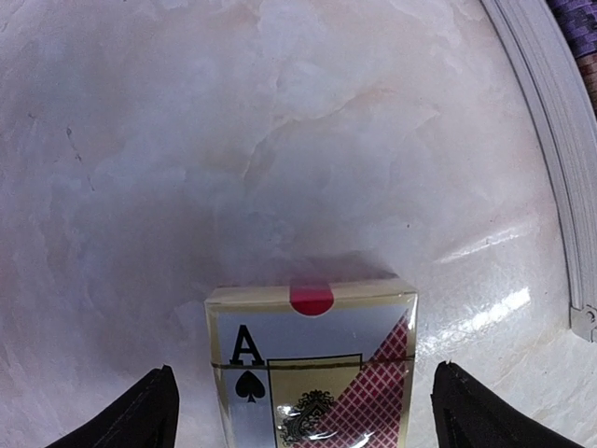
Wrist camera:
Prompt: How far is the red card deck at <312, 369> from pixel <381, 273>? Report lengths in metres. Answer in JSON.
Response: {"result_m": 0.042}

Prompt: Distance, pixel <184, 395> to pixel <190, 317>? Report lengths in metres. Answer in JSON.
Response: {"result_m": 0.036}

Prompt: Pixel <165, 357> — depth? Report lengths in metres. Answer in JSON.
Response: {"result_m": 0.115}

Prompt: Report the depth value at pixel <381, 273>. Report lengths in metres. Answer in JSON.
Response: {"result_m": 0.114}

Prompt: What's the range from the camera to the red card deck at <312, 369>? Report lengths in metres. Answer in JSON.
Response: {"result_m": 0.094}

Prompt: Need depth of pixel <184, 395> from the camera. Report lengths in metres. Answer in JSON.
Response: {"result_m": 0.116}

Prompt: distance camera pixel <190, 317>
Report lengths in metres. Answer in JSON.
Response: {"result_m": 0.114}

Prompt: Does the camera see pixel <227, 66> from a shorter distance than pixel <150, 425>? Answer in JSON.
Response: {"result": false}

